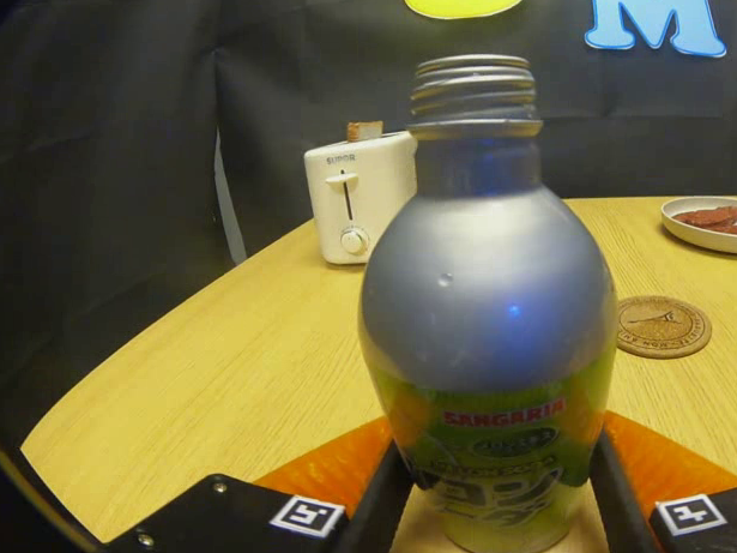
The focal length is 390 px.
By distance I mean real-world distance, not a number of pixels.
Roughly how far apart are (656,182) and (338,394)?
0.732 meters

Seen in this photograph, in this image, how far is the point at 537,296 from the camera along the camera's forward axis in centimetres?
7.0

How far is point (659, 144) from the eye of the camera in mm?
569

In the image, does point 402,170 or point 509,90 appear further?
point 402,170

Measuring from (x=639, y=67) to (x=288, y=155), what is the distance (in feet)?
2.534

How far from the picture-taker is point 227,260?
36.96 inches

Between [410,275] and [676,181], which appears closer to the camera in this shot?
[410,275]

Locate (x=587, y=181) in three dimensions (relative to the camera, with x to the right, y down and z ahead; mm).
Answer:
(410, -213, 646)

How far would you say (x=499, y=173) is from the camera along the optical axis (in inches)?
2.99

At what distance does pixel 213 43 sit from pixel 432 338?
1.079 meters

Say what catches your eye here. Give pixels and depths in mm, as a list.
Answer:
- table [229,377]: 319 mm
- uncapped bottle [488,317]: 71 mm
- coaster [663,326]: 225 mm

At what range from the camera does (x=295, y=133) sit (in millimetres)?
810

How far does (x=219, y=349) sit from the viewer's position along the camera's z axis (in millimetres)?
366

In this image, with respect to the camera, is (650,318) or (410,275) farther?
(650,318)

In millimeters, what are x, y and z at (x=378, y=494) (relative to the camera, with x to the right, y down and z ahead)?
(-3, 69, 95)

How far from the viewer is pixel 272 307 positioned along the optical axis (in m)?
0.418

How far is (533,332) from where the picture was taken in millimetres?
70

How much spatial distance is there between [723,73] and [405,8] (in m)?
0.701
